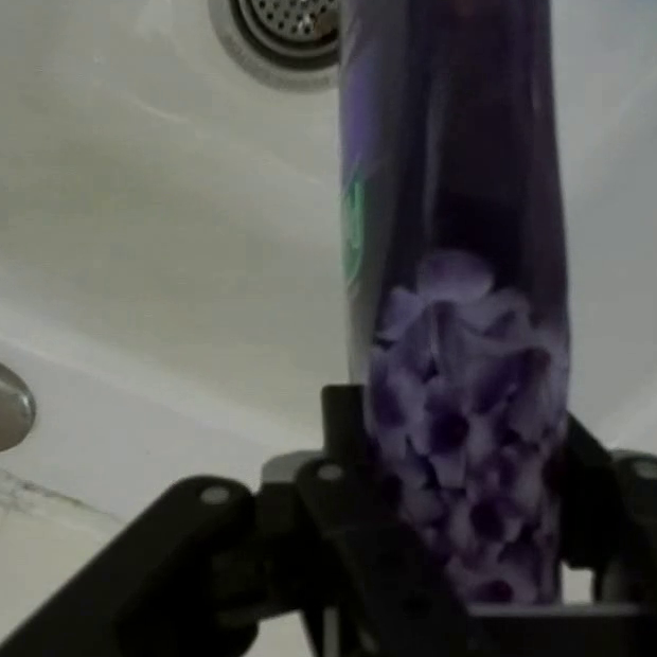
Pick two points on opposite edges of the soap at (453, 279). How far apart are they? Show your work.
Real size ≈ 3.8 cm
Edges: (346, 284), (565, 274)
Size in the image = √((565 - 346)² + (284 - 274)²) = 219 px
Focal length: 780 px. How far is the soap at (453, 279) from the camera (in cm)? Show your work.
Distance from the camera = focal length × real size / size in the image = 780 × 3.8 / 219 = 13.5 cm
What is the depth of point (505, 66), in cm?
12.6
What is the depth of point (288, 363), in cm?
43.7
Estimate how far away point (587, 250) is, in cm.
47.2
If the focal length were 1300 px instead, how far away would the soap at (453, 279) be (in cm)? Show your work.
Distance from the camera = focal length × real size / size in the image = 1300 × 3.8 / 219 = 22.6 cm
